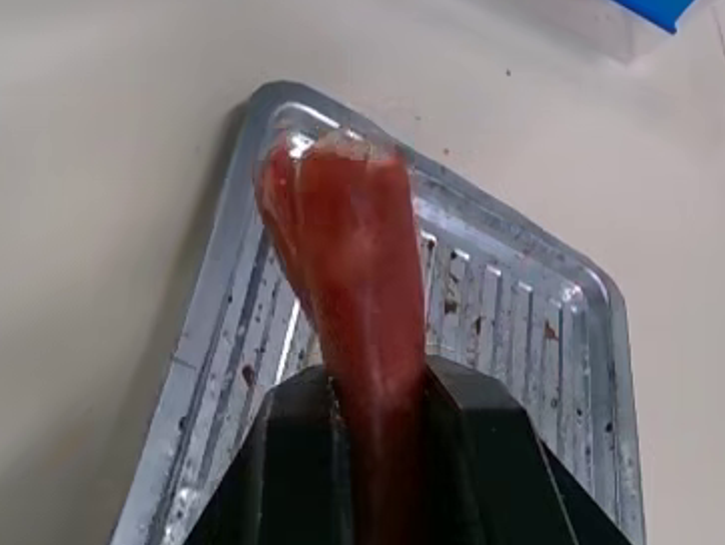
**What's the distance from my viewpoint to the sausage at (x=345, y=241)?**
83 mm

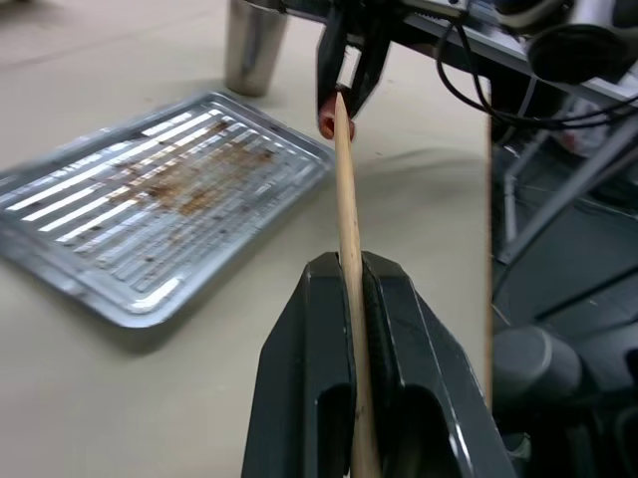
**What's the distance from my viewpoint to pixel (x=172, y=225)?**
239 mm

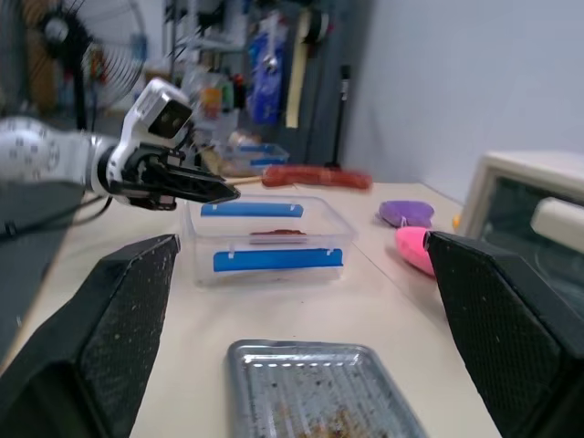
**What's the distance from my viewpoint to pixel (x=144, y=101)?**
358 mm

